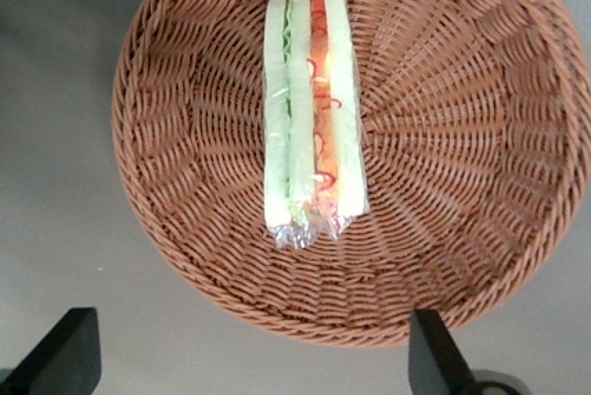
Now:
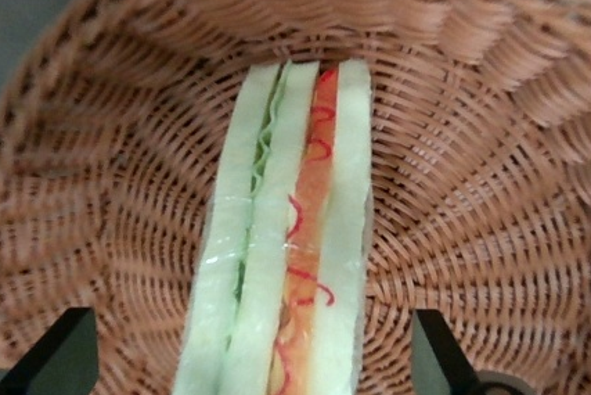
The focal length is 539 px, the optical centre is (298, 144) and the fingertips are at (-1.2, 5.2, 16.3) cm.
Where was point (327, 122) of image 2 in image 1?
[321, 17]
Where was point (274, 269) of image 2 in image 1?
[306, 96]
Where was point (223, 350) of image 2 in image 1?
[287, 140]
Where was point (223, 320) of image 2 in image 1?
[284, 127]
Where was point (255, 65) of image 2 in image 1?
out of view
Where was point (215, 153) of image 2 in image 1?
[256, 58]
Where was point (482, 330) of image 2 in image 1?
[444, 138]
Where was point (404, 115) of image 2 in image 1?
[369, 8]
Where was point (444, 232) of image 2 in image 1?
[408, 77]
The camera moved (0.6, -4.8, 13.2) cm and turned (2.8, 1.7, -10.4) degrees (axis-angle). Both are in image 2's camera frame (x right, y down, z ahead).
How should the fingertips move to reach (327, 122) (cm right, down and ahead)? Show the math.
In image 1: (321, 17)
Lens distortion: small
Without the rotation = (321, 17) rotated by (-2.8, -1.7, 10.4) degrees = (325, 49)
Disparity in y = 49 - 122 = -73 px
Pixels from centre = 49 - 144 = -95 px
Depth = (focal length * move down - pixels from centre * move ahead) / disparity = (539 * (-4.8) - (-95) * 13.2) / (-73) = (-2587.2 - (-1254)) / (-73) = -1333.2 / (-73) = 18.3 cm
Right of the camera = (x - centre x) * depth / focal length = (327 - 298) * 18.3 / 539 = 1.0 cm
Down from the camera = (y - centre y) * depth / focal length = (122 - 144) * 18.3 / 539 = -0.7 cm
Offset = (right, down, depth) - fingertips = (1.0, -0.7, 18.3) - (-1.2, 5.2, 16.3) = (2.2, -5.9, 2.0) cm
Between the fingers? no
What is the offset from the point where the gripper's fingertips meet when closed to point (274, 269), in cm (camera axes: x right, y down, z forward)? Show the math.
In image 1: (306, 96)
Lens distortion: small
Without the rotation = (306, 96) rotated by (-2.8, -1.7, 10.4) degrees = (296, 123)
Disparity in y = 123 - 269 = -146 px
Pixels from centre = 123 - 144 = -21 px
Depth = (focal length * move down - pixels from centre * move ahead) / disparity = (539 * (-4.8) - (-21) * 13.2) / (-146) = (-2587.2 - (-277.2)) / (-146) = -2310 / (-146) = 15.8 cm
Right of the camera = (x - centre x) * depth / focal length = (274 - 298) * 15.8 / 539 = -0.7 cm
Down from the camera = (y - centre y) * depth / focal length = (269 - 144) * 15.8 / 539 = 3.7 cm
Offset = (right, down, depth) - fingertips = (-0.7, 3.7, 15.8) - (-1.2, 5.2, 16.3) = (0.5, -1.5, -0.5) cm
Between the fingers? maybe
